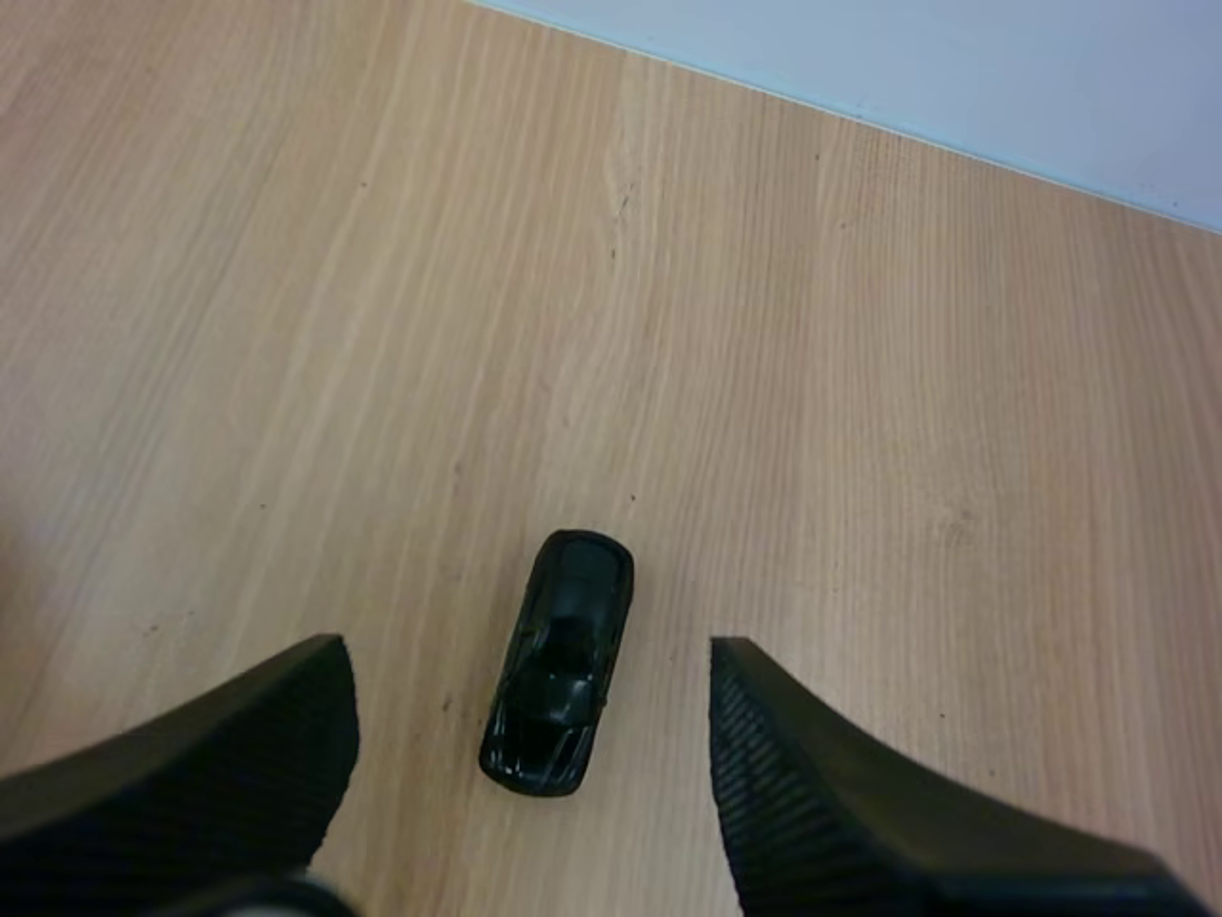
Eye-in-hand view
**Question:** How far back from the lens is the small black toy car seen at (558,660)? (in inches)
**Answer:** roughly 7.3 in

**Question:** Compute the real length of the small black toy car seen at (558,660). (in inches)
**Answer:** roughly 2.7 in

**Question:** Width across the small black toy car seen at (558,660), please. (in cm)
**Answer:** roughly 2.7 cm

